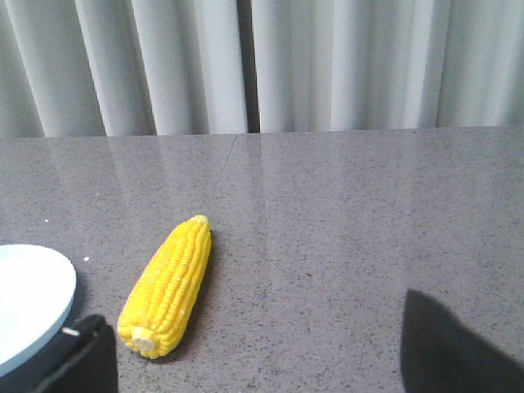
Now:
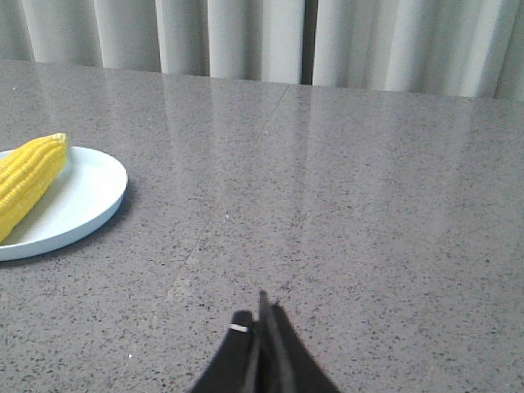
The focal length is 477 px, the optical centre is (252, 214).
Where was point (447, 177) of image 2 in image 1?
[401, 225]
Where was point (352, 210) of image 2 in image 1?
[312, 277]
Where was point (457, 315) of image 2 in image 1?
out of view
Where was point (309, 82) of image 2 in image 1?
[256, 130]
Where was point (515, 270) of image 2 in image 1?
[478, 328]
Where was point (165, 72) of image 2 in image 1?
[110, 135]
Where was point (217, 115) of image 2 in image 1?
[167, 181]
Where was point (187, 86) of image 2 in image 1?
[134, 149]
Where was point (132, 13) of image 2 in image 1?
[68, 80]
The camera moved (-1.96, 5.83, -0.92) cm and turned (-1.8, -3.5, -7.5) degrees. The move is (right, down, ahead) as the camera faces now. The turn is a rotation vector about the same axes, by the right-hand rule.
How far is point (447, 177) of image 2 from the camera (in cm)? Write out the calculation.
Match in image 1: (401, 225)
Lens distortion: small
Corrected for the turn = (401, 225) rotated by (1.8, 3.5, 7.5) degrees = (432, 232)
Parallax in y = 232 − 177 = 55 px
Pixels from centre = 232 − 214 = 18 px
Depth = (focal length × move down − pixels from centre × move ahead) / parallax = (477 × 5.83 − 18 × (-0.92)) / 55 = (2780.91 − (-16.56)) / 55 = 2797.47 / 55 = 50.9 cm
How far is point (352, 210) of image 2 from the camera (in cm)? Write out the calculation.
Match in image 1: (312, 277)
Lens distortion: small
Corrected for the turn = (312, 277) rotated by (1.8, 3.5, 7.5) degrees = (334, 272)
Parallax in y = 272 − 210 = 62 px
Pixels from centre = 272 − 214 = 58 px
Depth = (focal length × move down − pixels from centre × move ahead) / parallax = (477 × 5.83 − 58 × (-0.92)) / 62 = (2780.91 − (-53.36)) / 62 = 2834.27 / 62 = 45.7 cm
